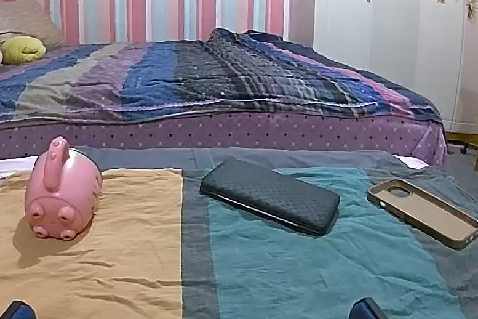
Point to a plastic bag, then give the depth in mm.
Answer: plastic bag not found
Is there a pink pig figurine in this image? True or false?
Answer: true
